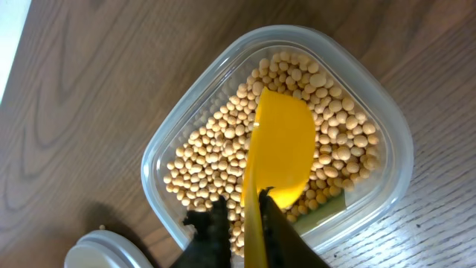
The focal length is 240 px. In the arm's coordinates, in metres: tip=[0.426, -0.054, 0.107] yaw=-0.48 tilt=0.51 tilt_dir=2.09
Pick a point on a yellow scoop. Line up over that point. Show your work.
Yellow scoop: pixel (281, 145)
Spot straight below the gripper: (296, 154)
Gap right in the image ~ 0.007 m (measured in the arm's xy plane; from this camera angle, the point appears left of the landing spot)
Gap up in the image ~ 0.024 m
Image right, in the arm's axes = (cos(yaw), sin(yaw)) = (cos(-0.48), sin(-0.48)) = (0.887, -0.462)
Image up, in the arm's axes = (-sin(yaw), cos(yaw)) = (0.462, 0.887)
Move = gap right * image right + gap up * image up = 0.007 * (0.887, -0.462) + 0.024 * (0.462, 0.887) = (0.017, 0.018) m
New position = tip + move = (0.426, -0.054) + (0.017, 0.018) = (0.443, -0.036) m
Length of the move = sqrt(0.017**2 + 0.018**2) = 0.025 m
Lined up before moving (within 0.02 m)? 0.025 >= 0.02, so no
